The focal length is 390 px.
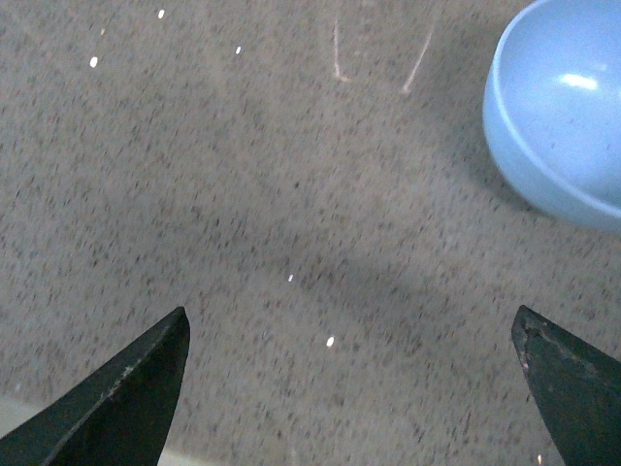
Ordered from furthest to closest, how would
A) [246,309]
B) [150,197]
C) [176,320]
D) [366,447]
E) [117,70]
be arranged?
[117,70] > [150,197] > [246,309] > [366,447] > [176,320]

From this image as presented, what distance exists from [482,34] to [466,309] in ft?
0.639

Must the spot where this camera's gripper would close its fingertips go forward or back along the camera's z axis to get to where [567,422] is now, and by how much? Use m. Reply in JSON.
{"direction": "back", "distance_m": 0.020}

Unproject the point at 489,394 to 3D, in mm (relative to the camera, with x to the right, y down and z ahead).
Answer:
(87, 76, 187)

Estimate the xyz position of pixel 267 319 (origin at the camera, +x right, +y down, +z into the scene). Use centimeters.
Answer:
(-2.2, 4.2, 20.0)

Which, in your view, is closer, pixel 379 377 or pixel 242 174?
pixel 379 377

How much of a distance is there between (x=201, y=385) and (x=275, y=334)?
4.3cm

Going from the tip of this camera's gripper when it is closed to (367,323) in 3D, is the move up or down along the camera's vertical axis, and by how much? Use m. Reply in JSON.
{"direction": "down", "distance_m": 0.022}

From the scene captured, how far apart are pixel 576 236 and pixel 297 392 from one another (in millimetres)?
175

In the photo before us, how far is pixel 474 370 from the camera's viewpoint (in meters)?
0.191

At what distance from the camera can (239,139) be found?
0.778 ft

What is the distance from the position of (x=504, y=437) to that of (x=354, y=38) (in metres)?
0.254

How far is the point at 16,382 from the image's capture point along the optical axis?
19.1 cm

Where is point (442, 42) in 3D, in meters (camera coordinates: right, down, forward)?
(0.091, -0.135, 0.264)

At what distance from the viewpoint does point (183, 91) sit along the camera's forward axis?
250 millimetres

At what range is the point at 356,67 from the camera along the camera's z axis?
0.842 feet

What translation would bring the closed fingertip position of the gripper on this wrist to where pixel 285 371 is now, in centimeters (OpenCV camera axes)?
(-2.1, 4.4, 9.0)

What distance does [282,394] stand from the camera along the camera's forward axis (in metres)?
0.188

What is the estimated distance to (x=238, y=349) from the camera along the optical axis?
195mm

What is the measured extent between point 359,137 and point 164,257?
13.4cm

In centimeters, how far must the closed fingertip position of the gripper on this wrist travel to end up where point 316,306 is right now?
10.1

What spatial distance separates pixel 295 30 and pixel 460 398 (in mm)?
251

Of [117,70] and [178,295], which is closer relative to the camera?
[178,295]

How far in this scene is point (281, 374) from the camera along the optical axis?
191mm

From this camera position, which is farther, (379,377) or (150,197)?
(150,197)

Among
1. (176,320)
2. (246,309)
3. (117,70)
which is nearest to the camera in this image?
(176,320)

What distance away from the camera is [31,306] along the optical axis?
0.204 m
